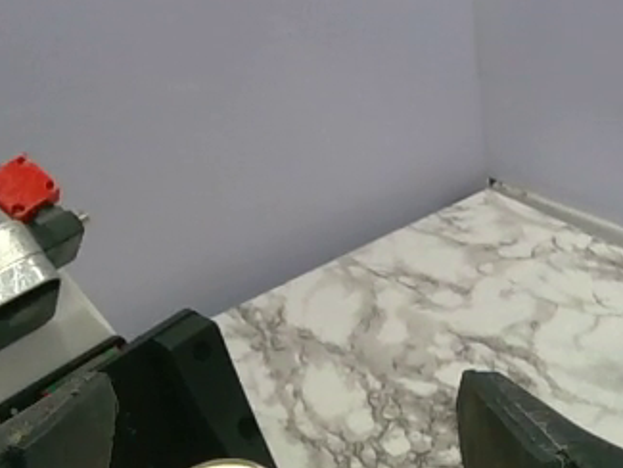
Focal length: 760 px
Prompt: Estimate the distance from the camera to the spot at pixel 551,355.
A: 338 mm
B: 173 mm
C: 659 mm
Response: C: 659 mm

Prompt: In this picture, how far from the camera is the spot at pixel 48,229?
A: 232 mm
B: 112 mm
Response: A: 232 mm

Prompt: Looking at this photo, what's the depth of the spot at pixel 392,206?
A: 951 mm
B: 1930 mm
Response: A: 951 mm

Prompt: Tell which is farther away: the spot at pixel 361,127 or the spot at pixel 62,175.
A: the spot at pixel 361,127
B: the spot at pixel 62,175
Response: A: the spot at pixel 361,127

Prompt: what is distance of the spot at pixel 217,265 to the camera
A: 852 mm
B: 473 mm
C: 2770 mm
D: 1537 mm
Response: A: 852 mm

